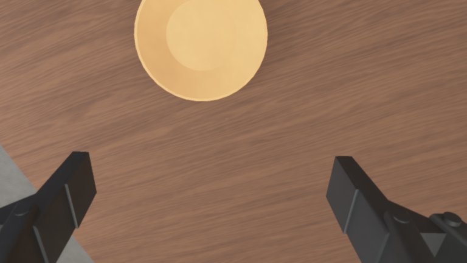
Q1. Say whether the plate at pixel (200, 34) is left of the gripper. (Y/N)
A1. Y

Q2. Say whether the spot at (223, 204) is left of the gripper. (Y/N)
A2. N

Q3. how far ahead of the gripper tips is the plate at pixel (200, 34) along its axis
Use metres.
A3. About 0.262 metres

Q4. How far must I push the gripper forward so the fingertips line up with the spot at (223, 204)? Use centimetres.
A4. About 26.4 centimetres

